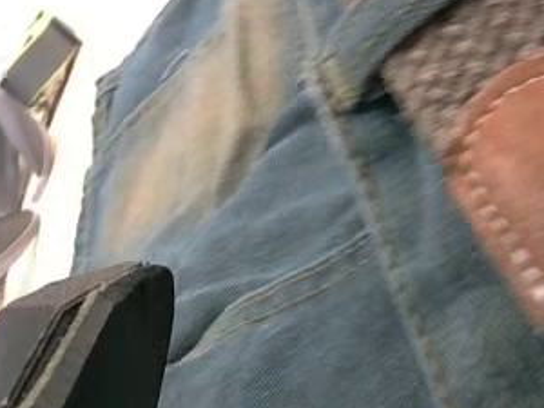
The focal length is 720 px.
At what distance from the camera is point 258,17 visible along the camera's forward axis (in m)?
0.221

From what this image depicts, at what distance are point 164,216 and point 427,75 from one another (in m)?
0.142

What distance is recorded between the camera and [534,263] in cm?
9.4

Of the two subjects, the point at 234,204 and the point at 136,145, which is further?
the point at 136,145

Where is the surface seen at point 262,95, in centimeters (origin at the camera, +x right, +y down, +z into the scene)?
(-0.2, -3.0, 20.3)

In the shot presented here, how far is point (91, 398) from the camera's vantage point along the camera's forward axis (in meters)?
0.071

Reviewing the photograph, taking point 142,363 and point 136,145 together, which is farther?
point 136,145

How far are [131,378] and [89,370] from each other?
12 millimetres

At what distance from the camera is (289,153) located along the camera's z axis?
172mm

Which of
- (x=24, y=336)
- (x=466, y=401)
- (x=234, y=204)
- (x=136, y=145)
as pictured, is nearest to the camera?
(x=24, y=336)

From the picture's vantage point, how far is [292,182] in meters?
0.163

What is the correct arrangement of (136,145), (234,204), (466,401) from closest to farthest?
(466,401), (234,204), (136,145)

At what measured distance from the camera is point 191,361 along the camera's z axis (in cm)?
15.0

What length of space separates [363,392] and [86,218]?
8.71 inches

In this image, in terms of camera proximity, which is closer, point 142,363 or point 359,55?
point 142,363

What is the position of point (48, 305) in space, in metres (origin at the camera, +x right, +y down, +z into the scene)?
(-0.023, 0.011, 0.076)

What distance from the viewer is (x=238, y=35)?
229 millimetres

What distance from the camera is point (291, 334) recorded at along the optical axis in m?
0.136

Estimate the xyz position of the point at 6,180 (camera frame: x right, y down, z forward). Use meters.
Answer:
(-0.166, -0.014, 0.476)

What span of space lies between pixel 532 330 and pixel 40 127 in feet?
1.374

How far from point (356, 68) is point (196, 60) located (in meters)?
0.146

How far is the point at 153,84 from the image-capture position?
0.970 feet

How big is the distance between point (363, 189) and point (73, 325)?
0.222ft
